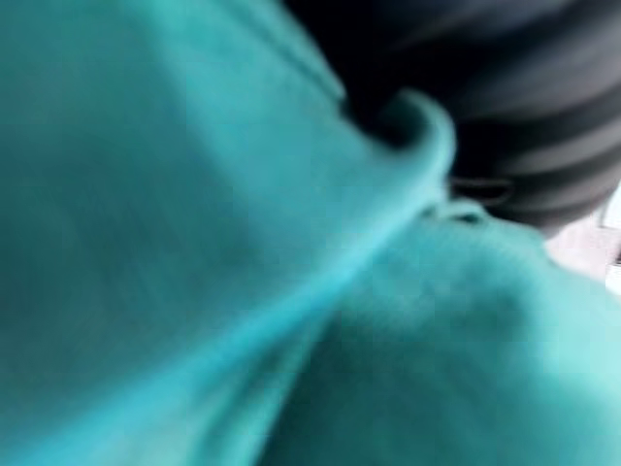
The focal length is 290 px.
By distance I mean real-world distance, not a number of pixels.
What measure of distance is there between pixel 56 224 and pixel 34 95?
22 mm

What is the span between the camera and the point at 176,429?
0.039 meters

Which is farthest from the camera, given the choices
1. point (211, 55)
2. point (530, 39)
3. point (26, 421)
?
point (530, 39)

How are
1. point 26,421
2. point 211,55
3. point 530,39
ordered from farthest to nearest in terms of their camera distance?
point 530,39 → point 211,55 → point 26,421

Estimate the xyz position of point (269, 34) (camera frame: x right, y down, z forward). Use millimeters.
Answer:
(-9, -39, 56)

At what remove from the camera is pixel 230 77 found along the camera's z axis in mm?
53

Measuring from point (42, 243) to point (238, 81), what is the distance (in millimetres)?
39

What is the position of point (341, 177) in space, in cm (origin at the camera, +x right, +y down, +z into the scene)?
(0.4, -1.1, 5.0)

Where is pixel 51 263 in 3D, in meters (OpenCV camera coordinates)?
(-0.036, 0.003, 0.039)

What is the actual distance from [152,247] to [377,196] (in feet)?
0.117

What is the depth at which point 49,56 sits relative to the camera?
1.85 inches

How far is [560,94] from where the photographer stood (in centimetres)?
8.6

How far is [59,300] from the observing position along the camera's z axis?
38 millimetres

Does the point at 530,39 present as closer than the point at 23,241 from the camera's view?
No

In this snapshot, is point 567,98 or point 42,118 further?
point 567,98

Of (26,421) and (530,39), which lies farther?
(530,39)

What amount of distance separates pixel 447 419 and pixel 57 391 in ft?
0.158

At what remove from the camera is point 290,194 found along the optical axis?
0.155ft

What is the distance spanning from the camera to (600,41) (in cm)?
7.8

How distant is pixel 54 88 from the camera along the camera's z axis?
4.7 cm

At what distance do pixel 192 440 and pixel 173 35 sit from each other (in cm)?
6.4

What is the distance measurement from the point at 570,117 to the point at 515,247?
6.6 centimetres

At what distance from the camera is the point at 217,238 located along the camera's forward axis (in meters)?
0.044
